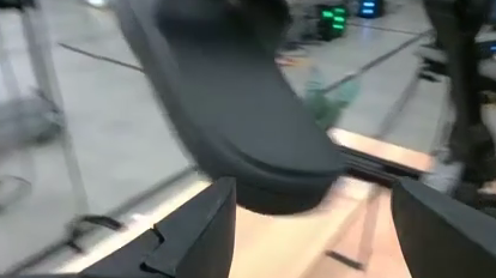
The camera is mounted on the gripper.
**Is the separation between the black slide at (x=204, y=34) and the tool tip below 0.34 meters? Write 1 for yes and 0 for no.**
1

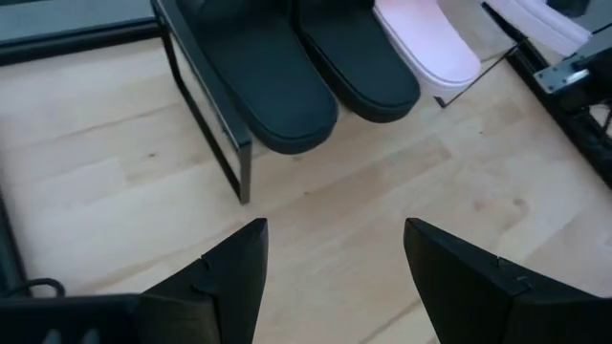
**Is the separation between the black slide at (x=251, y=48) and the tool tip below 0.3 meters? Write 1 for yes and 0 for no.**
1

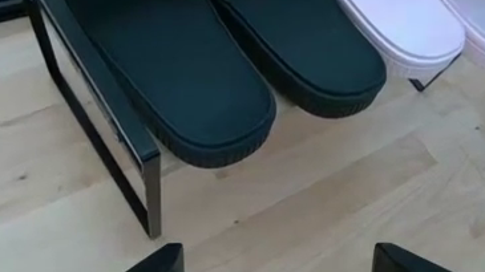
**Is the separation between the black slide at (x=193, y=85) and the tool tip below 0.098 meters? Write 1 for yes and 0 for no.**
0

